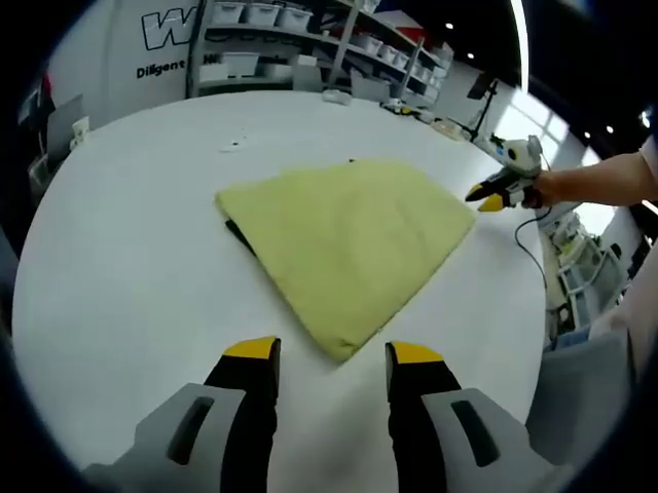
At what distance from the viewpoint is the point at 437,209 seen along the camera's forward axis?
0.33m

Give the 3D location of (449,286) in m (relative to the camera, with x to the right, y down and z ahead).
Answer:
(0.132, 0.046, 0.220)

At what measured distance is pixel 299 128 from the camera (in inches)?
17.43

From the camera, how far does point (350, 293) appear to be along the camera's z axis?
0.593 feet

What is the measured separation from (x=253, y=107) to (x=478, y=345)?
0.74 m

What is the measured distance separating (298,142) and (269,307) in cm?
33.2

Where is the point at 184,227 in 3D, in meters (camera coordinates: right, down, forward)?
(-0.151, -0.018, 0.184)

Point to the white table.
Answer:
(123, 277)

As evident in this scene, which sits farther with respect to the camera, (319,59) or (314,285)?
(319,59)

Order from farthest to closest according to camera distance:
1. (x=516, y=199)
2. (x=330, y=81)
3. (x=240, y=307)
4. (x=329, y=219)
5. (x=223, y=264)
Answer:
(x=330, y=81) > (x=516, y=199) > (x=329, y=219) > (x=223, y=264) > (x=240, y=307)

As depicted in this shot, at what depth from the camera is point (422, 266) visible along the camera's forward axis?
0.752ft

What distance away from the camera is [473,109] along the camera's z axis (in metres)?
3.54

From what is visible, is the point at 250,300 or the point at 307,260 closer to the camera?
the point at 250,300

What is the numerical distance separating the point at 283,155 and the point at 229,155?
0.09 meters

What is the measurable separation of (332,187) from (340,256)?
120mm

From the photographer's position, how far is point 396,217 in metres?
0.28

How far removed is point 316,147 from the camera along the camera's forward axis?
37.9 centimetres

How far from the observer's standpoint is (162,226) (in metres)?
0.18

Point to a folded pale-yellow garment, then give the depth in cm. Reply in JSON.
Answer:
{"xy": [350, 231], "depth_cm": 23.5}
